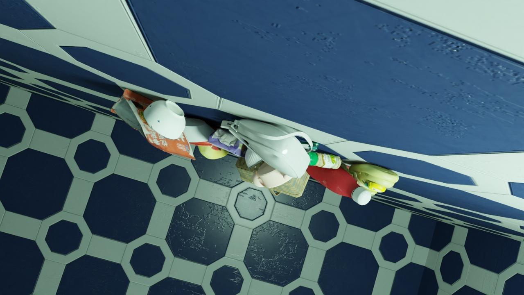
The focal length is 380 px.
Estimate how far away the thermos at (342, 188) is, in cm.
107.5
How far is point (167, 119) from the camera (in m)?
0.96
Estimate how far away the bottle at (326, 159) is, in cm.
103.5
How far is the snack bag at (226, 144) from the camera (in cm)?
116.3
